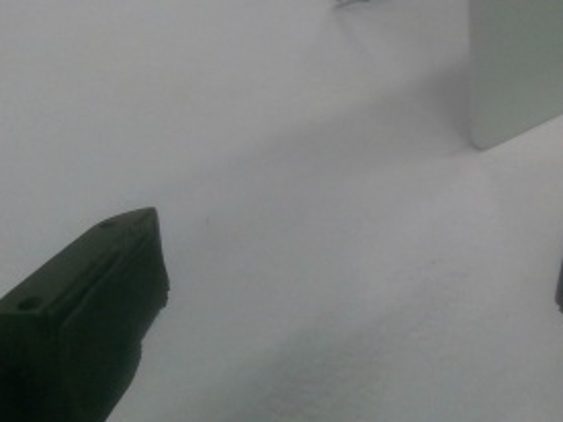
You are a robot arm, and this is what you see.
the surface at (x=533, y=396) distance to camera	12.7 centimetres.
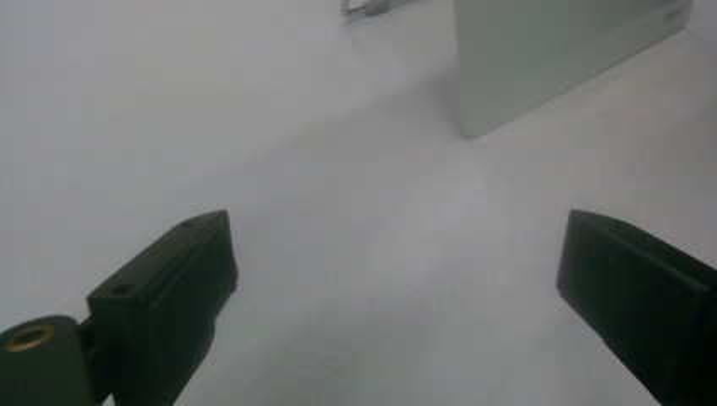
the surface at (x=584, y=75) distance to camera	21.9 centimetres.
